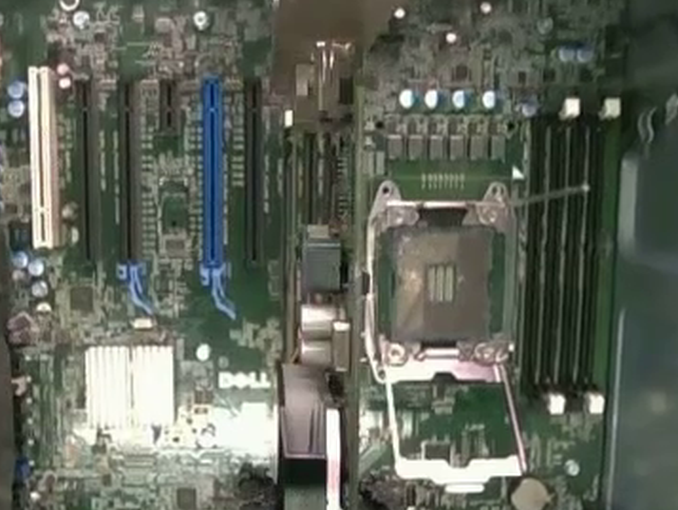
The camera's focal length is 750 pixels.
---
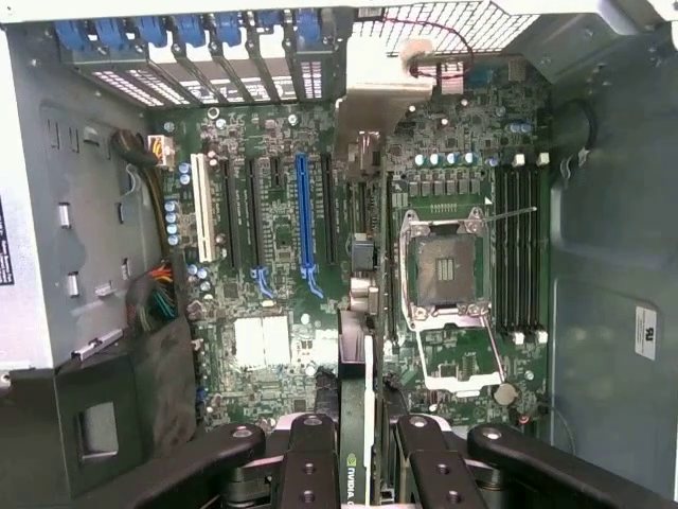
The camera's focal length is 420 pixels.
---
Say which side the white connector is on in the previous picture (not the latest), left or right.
left

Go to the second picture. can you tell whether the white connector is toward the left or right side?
left

